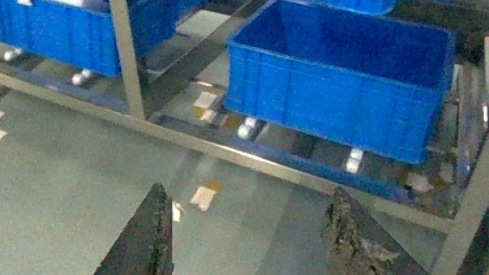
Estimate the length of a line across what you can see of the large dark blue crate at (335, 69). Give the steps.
True span ≈ 41.7 cm
Edges: (232, 39), (440, 100)
Apparent span = √((440 - 232)² + (100 - 39)²) = 217 px
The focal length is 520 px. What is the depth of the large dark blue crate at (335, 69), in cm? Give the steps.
Depth = focal length · true span / apparent span = 520 · 41.7 / 217 = 99.9 cm
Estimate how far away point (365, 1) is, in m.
0.622
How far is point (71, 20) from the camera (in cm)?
124.6
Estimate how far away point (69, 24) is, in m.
1.255
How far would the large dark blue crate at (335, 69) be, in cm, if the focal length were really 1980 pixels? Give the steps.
Depth = focal length · true span / apparent span = 1980 · 41.7 / 217 = 380.5 cm
